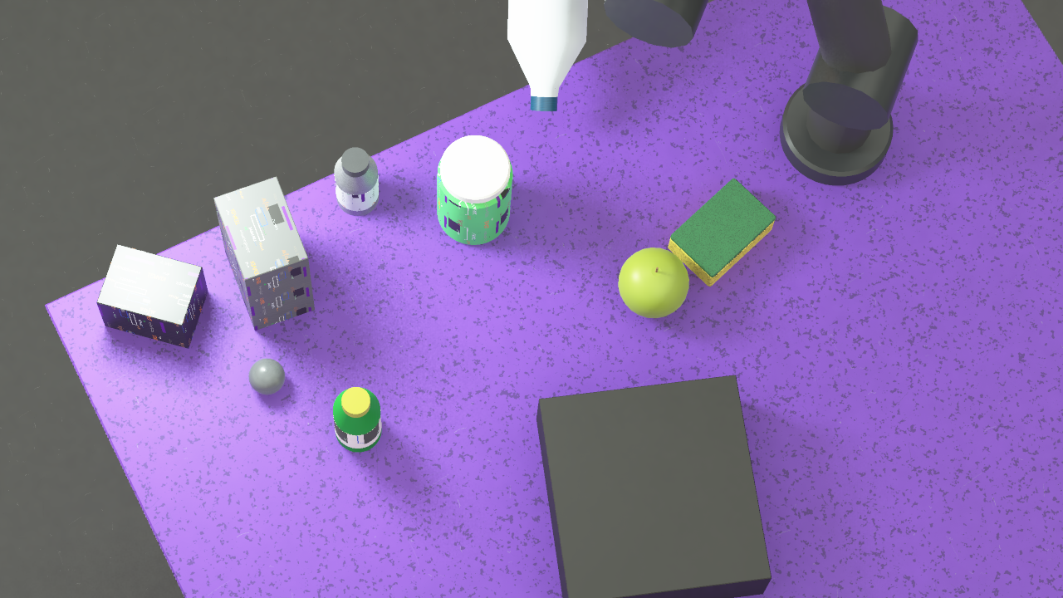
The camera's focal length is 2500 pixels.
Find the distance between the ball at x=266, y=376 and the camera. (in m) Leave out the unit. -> 2.7
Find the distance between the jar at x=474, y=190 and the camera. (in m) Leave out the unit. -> 2.7
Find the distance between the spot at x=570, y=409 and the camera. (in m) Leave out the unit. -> 2.7
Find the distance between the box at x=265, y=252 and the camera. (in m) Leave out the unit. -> 2.6
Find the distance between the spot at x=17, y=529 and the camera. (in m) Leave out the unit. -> 3.5
